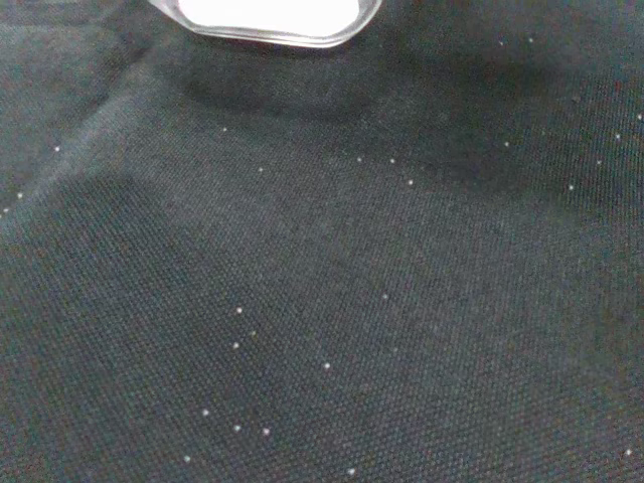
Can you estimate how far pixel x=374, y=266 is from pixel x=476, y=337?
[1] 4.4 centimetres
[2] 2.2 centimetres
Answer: [2]
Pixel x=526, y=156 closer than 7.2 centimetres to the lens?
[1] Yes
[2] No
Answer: [2]
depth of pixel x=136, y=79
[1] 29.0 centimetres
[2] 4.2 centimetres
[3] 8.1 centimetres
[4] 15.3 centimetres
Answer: [4]
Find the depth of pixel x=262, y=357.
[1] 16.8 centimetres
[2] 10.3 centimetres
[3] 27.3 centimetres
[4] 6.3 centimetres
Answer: [2]
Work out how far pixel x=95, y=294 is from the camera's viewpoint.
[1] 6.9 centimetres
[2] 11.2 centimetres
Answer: [2]
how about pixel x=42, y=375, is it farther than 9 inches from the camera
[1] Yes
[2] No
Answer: [2]
